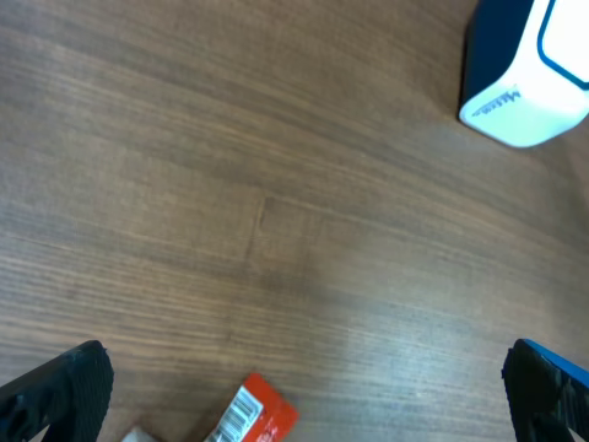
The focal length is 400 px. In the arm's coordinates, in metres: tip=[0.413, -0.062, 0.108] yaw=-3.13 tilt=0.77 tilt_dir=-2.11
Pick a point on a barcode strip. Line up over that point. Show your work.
Barcode strip: pixel (242, 413)
Spot straight below the gripper: (200, 325)
Offset right in the picture ≈ 0.022 m
Offset up in the picture ≈ -0.041 m
Picture right, in the arm's axes = (cos(yaw), sin(yaw)) = (cos(-3.13), sin(-3.13)) = (-1.000, -0.012)
Picture up, in the arm's axes = (-sin(yaw), cos(yaw)) = (0.012, -1.000)
Move = offset right · picture right + offset up · picture up = 0.022 · (-1.000, -0.012) + (-0.041) · (0.012, -1.000) = (-0.022, 0.041) m
Goal = tip + move = (0.413, -0.062) + (-0.022, 0.041) = (0.391, -0.021) m
Distance to move = √((-0.022)² + 0.041²) = 0.047 m
Lined up already (within 0.02 m)? 0.047 ≥ 0.02, so no
